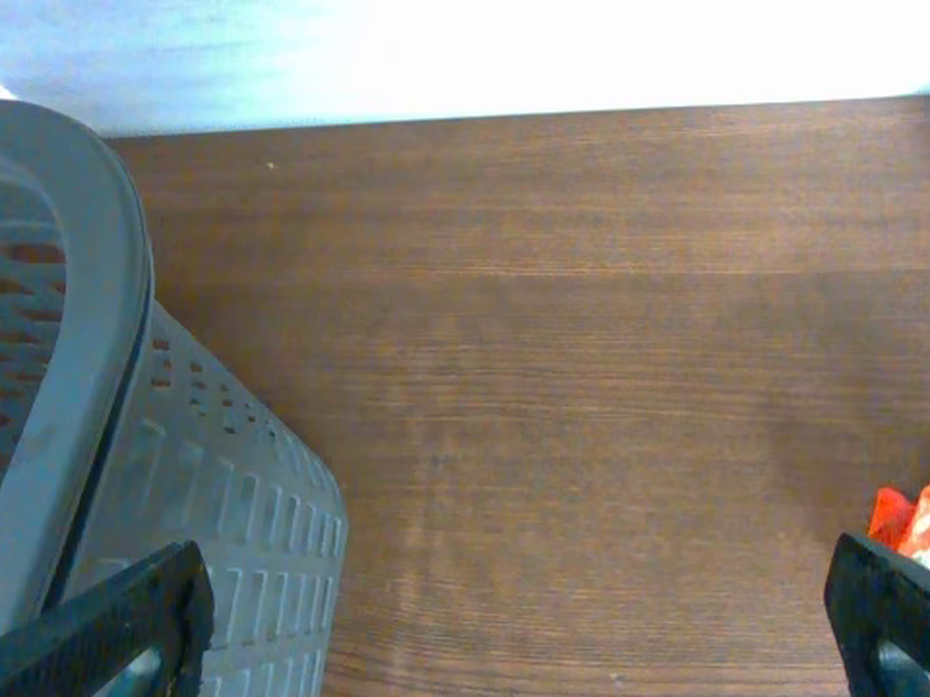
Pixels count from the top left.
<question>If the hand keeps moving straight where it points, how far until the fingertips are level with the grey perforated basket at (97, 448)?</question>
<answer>4.6 cm</answer>
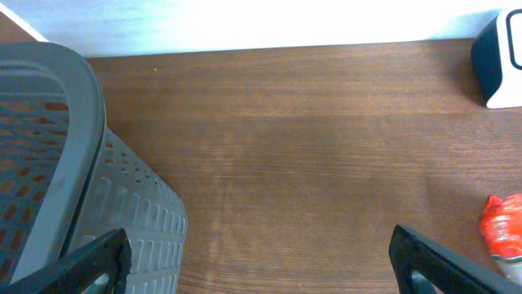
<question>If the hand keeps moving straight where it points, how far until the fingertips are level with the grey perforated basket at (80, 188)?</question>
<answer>4.5 cm</answer>
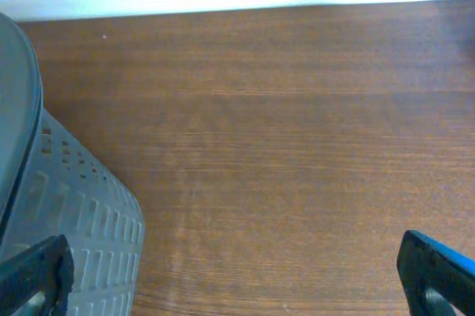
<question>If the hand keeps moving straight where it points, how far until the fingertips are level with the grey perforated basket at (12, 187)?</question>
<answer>4.5 cm</answer>
